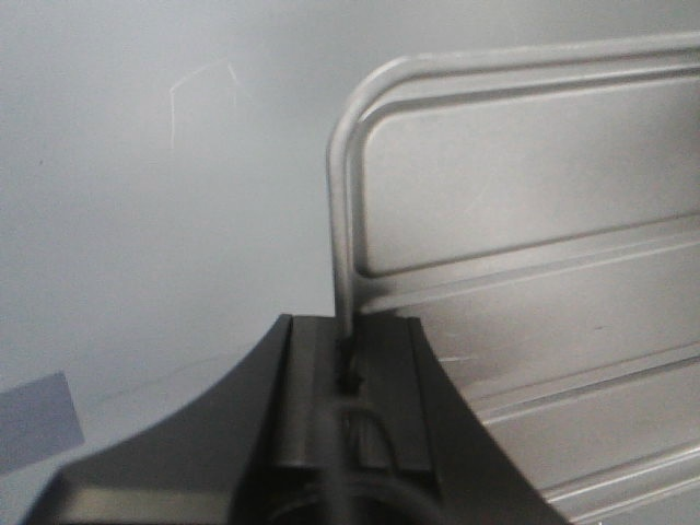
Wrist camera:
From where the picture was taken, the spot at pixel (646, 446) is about 17.0 centimeters away.
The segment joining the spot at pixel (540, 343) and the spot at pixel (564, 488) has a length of 4.9 centimeters.
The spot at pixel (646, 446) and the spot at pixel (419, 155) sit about 12.5 centimeters from each other.
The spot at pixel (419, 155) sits 12.2 centimeters from the camera.
